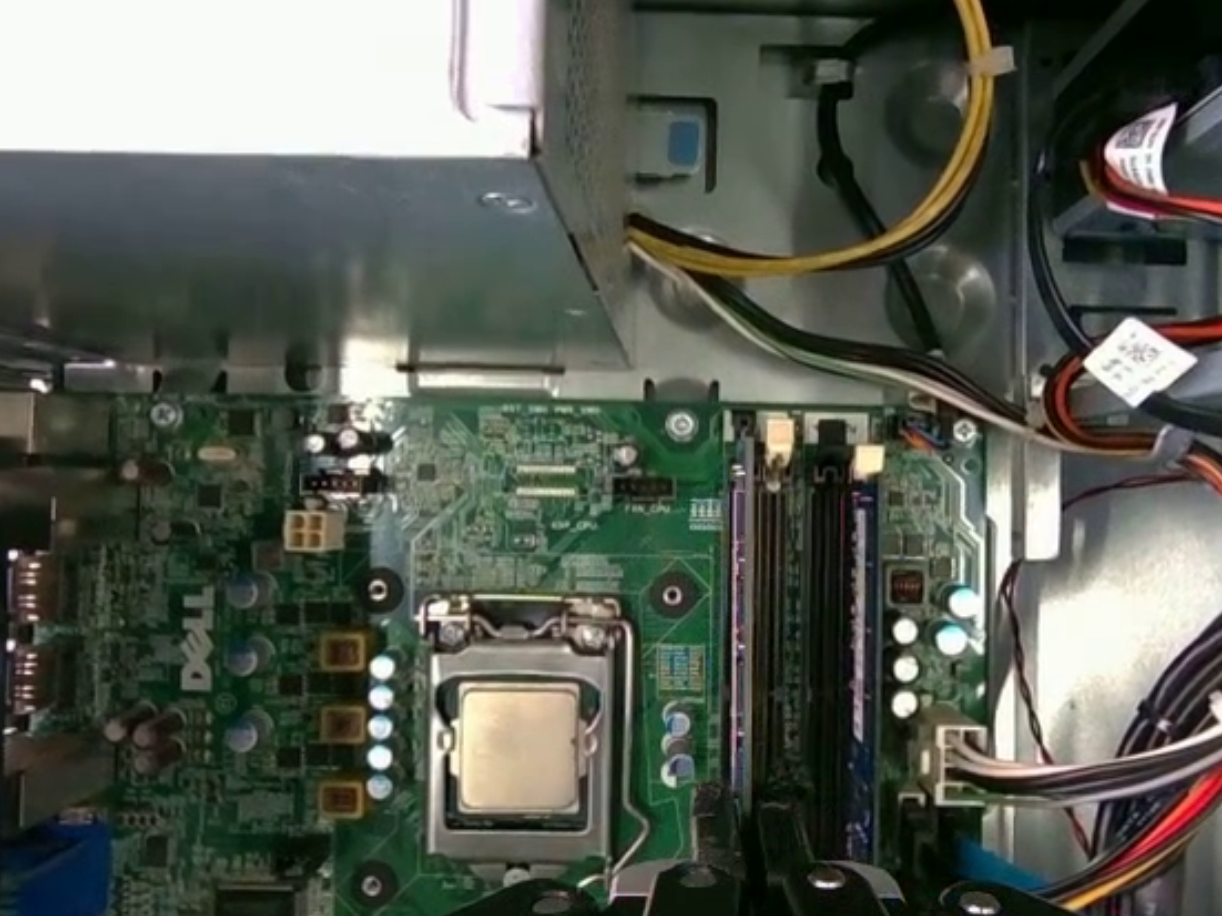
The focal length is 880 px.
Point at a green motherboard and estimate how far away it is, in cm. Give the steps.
Pixel: (307, 584)
Edge pixels: (67, 694), (983, 694)
Span in the image = 983 - 67 = 916 px
Real span ≈ 23.4 cm
Depth = focal length × real span / span in the image = 880 × 23.4 / 916 = 22.5 cm
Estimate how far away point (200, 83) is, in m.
0.084
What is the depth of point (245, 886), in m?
0.222
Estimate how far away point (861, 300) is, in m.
0.238
